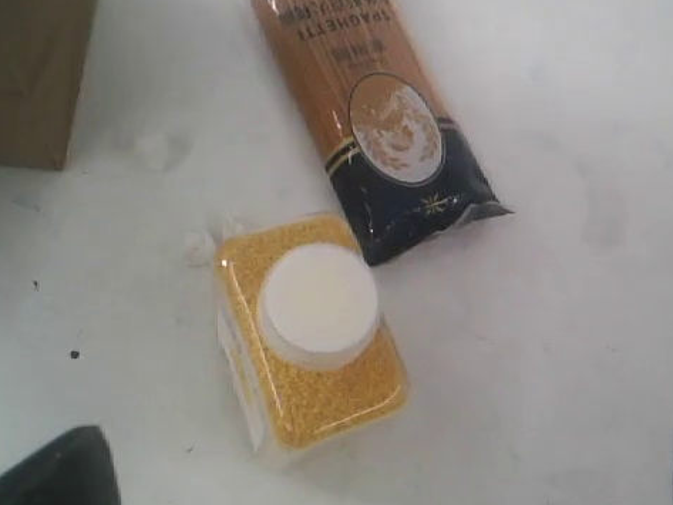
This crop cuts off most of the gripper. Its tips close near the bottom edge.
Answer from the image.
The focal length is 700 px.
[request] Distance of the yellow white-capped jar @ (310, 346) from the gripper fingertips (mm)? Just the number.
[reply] 105
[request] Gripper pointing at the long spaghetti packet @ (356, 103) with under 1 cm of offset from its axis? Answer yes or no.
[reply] no
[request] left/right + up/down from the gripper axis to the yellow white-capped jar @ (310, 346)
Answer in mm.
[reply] 23 left / 23 down
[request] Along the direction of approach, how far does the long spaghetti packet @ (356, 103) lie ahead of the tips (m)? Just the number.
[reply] 0.316
